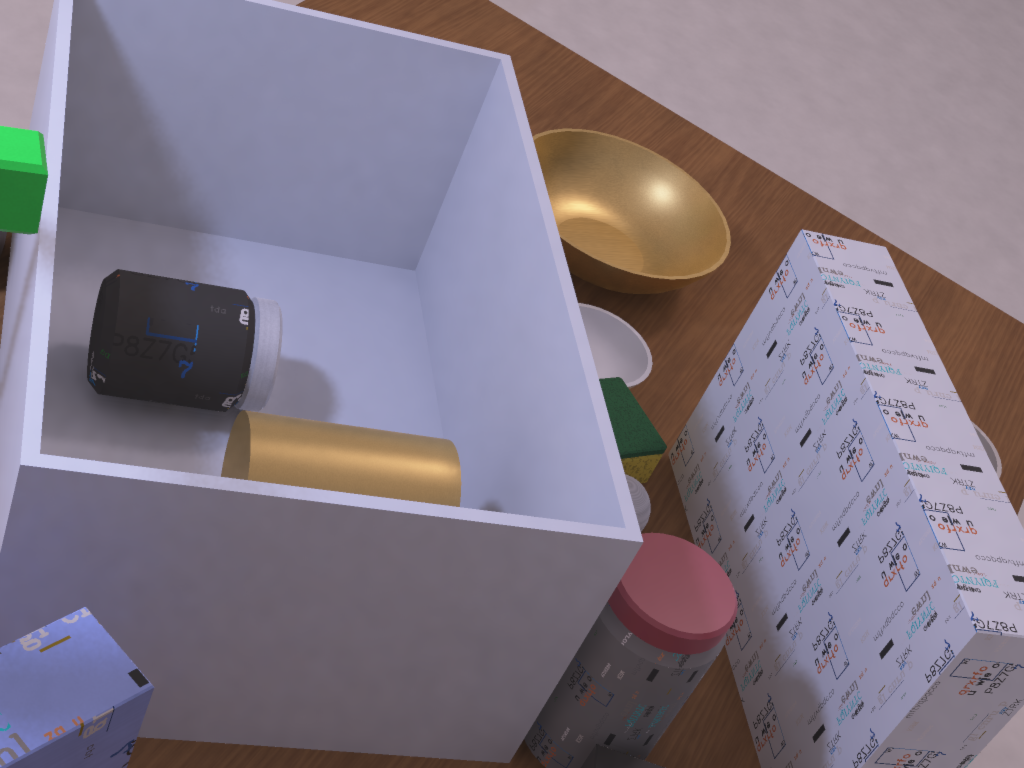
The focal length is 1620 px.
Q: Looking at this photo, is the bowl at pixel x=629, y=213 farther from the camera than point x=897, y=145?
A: no
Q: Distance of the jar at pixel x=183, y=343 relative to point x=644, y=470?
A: Roughly 0.293 meters in a straight line.
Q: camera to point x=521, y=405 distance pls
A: The camera is 0.841 meters from point x=521, y=405.
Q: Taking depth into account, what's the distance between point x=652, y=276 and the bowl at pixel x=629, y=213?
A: My estimate is 0.130 meters.
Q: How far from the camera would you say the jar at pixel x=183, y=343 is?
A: The jar at pixel x=183, y=343 sits about 0.850 meters away.
